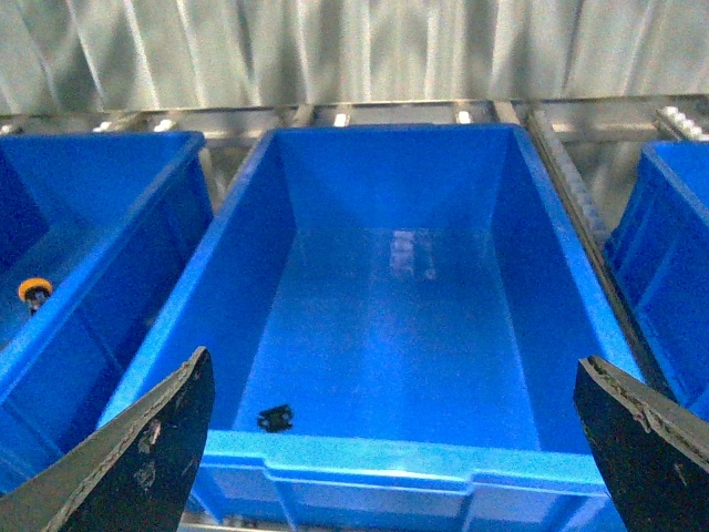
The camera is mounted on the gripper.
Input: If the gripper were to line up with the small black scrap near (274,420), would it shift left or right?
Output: left
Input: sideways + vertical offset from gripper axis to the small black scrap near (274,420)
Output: left 93 millimetres, down 296 millimetres
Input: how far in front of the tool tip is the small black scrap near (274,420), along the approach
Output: 245 millimetres
